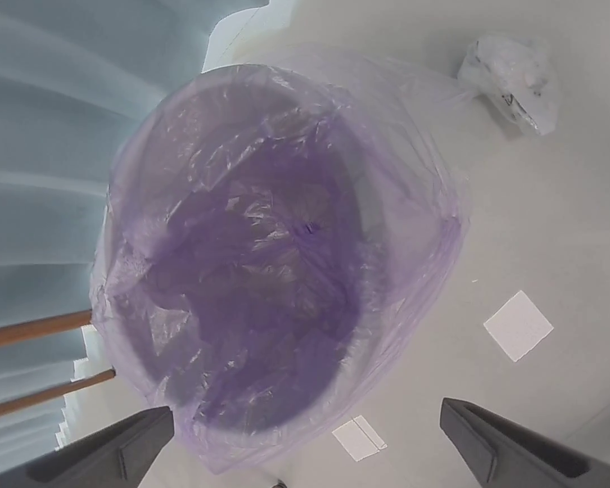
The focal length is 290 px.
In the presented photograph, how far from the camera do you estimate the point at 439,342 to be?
0.310 m

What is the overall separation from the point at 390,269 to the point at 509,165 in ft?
0.901

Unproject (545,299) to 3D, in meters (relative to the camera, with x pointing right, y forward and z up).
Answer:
(0.262, 0.254, -0.056)

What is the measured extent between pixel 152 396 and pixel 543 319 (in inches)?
15.02

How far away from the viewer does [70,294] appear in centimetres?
57.3

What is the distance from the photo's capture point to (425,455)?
0.306 m

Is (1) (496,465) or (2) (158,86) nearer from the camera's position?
(1) (496,465)

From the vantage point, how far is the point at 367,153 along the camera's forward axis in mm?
109

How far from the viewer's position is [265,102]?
0.133 m

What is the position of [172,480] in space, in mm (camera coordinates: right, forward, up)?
(-352, 572, -607)

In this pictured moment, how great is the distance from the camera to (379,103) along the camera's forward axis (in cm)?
34.5

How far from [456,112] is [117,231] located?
1.185ft

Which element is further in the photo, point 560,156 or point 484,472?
point 560,156

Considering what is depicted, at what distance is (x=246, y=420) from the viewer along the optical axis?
0.147m

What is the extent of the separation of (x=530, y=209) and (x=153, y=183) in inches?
13.86

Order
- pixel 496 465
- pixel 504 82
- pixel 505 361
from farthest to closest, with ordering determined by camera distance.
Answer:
pixel 505 361 → pixel 504 82 → pixel 496 465

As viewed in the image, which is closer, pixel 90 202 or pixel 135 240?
pixel 135 240

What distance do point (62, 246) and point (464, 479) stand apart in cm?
76.6

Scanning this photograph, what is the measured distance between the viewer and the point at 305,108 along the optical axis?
0.398 feet

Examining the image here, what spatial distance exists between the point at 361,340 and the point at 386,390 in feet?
0.917

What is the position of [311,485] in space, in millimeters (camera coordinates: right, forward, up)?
(9, 386, -397)

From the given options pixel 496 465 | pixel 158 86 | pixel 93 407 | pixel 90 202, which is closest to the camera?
pixel 496 465

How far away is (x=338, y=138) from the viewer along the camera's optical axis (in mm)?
113
